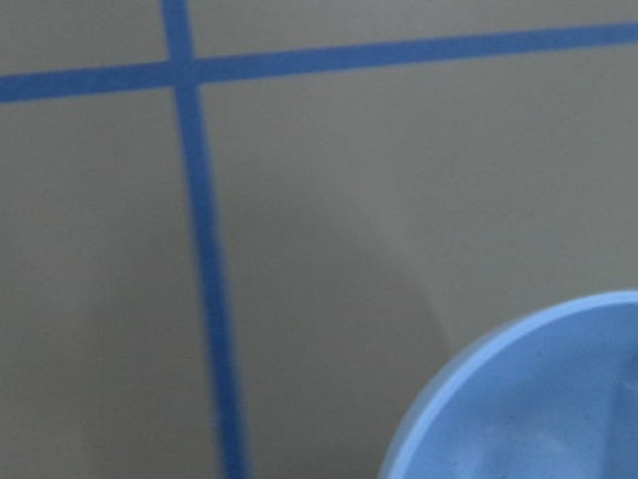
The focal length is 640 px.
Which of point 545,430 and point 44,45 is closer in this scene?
point 545,430

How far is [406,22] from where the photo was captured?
26.8 cm

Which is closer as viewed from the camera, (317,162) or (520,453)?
(520,453)

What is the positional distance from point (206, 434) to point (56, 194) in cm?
10.4

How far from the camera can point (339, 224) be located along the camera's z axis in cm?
25.5

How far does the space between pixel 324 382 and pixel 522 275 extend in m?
0.10

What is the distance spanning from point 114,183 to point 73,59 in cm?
4.9

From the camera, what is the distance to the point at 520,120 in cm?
27.8

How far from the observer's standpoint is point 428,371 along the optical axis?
260 mm

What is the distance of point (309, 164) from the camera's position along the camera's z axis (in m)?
0.26

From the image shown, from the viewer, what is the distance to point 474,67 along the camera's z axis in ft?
0.90

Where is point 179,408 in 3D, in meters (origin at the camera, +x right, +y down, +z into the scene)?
(-0.052, 0.062, 0.236)

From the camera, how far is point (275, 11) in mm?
256

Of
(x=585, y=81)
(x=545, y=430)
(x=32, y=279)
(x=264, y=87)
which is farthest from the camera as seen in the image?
(x=585, y=81)

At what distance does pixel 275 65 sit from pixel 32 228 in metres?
0.11

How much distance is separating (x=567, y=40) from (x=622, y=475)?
0.615ft

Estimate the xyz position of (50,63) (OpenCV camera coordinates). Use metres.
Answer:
(-0.099, -0.065, 0.236)

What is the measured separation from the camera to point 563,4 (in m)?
0.29

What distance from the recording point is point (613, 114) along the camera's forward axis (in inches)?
11.46

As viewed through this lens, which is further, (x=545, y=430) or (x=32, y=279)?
(x=32, y=279)

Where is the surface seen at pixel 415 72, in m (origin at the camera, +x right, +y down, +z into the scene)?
(0.041, -0.071, 0.268)

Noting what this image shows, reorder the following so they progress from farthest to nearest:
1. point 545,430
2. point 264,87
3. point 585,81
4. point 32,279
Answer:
point 585,81 → point 264,87 → point 32,279 → point 545,430

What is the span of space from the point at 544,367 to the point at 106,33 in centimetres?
19.5
